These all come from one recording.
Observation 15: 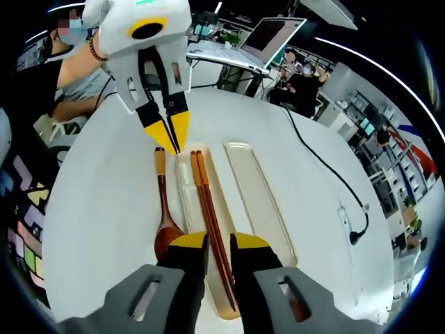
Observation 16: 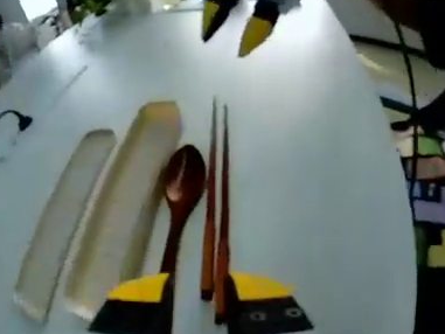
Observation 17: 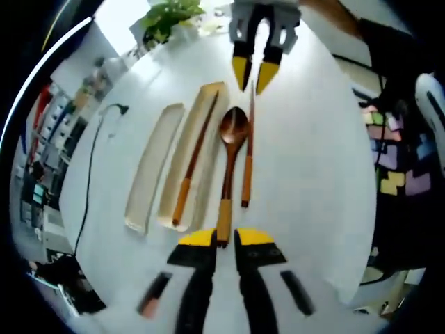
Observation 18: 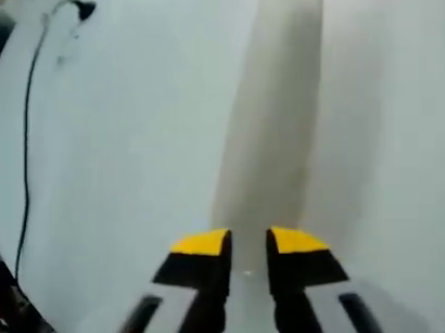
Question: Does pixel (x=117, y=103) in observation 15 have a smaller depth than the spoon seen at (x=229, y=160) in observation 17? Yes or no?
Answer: No.

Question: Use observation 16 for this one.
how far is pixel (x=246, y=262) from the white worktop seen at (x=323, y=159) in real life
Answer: Roughly 120 millimetres.

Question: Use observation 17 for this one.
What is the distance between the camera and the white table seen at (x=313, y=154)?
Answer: Roughly 158 millimetres.

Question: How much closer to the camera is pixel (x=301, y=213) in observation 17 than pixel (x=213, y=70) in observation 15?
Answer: 1357 millimetres.

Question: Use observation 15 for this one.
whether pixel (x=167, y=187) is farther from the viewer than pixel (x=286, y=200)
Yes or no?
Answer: No.

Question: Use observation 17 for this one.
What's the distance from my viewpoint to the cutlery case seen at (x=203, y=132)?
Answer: Roughly 212 millimetres.

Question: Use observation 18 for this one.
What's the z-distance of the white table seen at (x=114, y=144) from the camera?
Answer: Roughly 211 millimetres.

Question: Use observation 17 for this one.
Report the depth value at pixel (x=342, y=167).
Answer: Roughly 139 millimetres.

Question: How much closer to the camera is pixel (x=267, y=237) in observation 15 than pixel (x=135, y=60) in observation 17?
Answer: 1659 millimetres.

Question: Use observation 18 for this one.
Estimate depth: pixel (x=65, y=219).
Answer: Roughly 224 millimetres.

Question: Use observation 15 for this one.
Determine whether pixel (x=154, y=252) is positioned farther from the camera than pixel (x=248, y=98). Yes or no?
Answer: No.

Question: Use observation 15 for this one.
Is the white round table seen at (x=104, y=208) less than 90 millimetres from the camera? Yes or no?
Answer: No.

